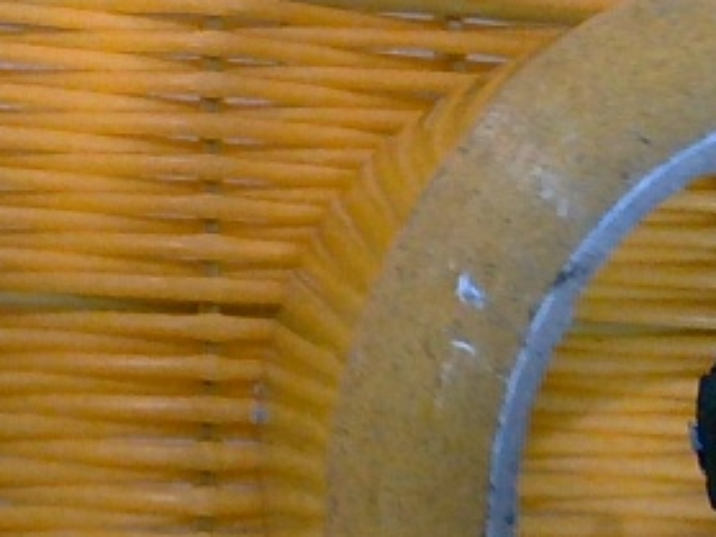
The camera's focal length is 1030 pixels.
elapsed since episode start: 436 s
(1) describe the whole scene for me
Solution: The background is an orange-yellow wicker-like weave with mostly horizontal strands. A thick, tan ring-shaped object, probably a tape roll, curves through the right side, its shiny outer side reflecting the weave. Part of something dark pokes in at the right edge.
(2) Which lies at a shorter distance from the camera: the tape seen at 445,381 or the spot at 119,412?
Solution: The tape seen at 445,381
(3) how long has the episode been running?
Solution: 436 s
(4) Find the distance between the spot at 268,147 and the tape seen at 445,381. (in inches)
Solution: Approximately 2.3 inches
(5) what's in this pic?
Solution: A close-up of part of a tan ring with a grey inner edge, which looks like a roll of tape, on an orange woven surface.
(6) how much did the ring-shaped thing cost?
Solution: Can't tell from a photo.
